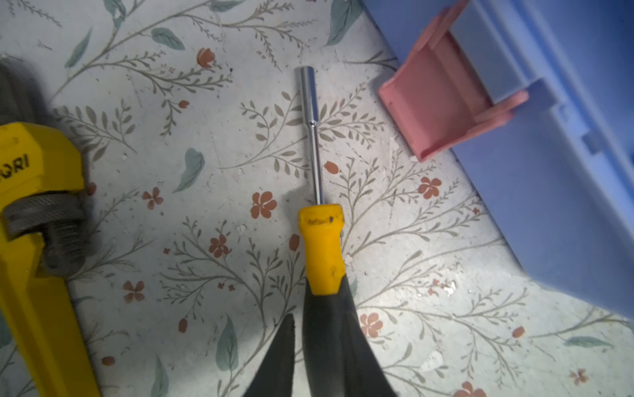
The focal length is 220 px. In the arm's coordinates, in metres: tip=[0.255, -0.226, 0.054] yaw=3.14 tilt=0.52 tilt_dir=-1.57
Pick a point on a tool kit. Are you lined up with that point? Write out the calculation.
Tool kit: at (548, 206)
Going straight down, the gripper lands at: (315, 310)
Offset right in the image ≈ 0.099 m
Offset up in the image ≈ 0.047 m
Image right, in the arm's axes = (cos(yaw), sin(yaw)) = (cos(3.14), sin(3.14)) = (-1.000, 0.002)
Image up, in the arm's axes = (-sin(yaw), cos(yaw)) = (-0.002, -1.000)
Move = offset right * image right + offset up * image up = 0.099 * (-1.000, 0.002) + 0.047 * (-0.002, -1.000) = (-0.099, -0.047) m
New position = tip + move = (0.255, -0.226) + (-0.099, -0.047) = (0.156, -0.273) m
Distance to move = sqrt((-0.099)^2 + (-0.047)^2) = 0.110 m
Lined up (within 0.02 m)? 0.110 >= 0.02, so no
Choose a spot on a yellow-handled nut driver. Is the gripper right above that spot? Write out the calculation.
Yellow-handled nut driver: at (320, 247)
Going straight down, the gripper lands at: (315, 310)
Offset right in the image ≈ 0.003 m
Offset up in the image ≈ 0.029 m
Image right, in the arm's axes = (cos(yaw), sin(yaw)) = (cos(3.14), sin(3.14)) = (-1.000, 0.002)
Image up, in the arm's axes = (-sin(yaw), cos(yaw)) = (-0.002, -1.000)
Move = offset right * image right + offset up * image up = 0.003 * (-1.000, 0.002) + 0.029 * (-0.002, -1.000) = (-0.003, -0.029) m
New position = tip + move = (0.255, -0.226) + (-0.003, -0.029) = (0.252, -0.255) m
Distance to move = sqrt((-0.003)^2 + (-0.029)^2) = 0.029 m
Lined up (within 0.02 m)? 0.029 >= 0.02, so no
